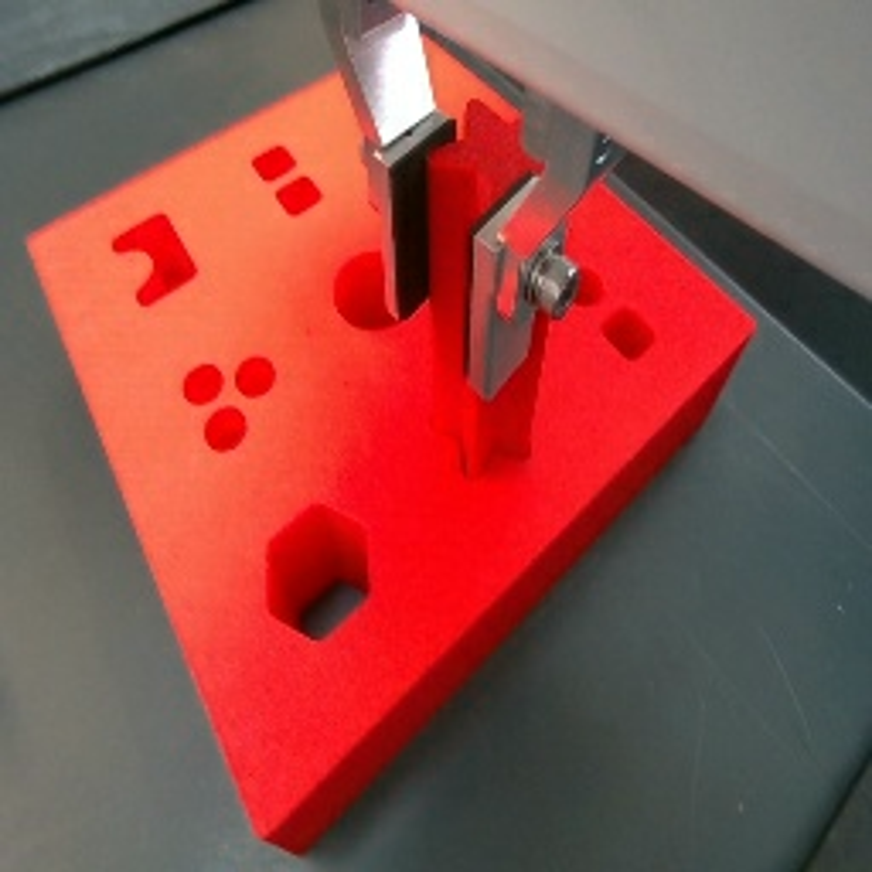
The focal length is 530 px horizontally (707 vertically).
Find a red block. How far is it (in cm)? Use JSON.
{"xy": [267, 434], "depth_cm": 19.3}
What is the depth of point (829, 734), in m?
0.196
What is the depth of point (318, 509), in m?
0.183
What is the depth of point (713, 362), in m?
0.209
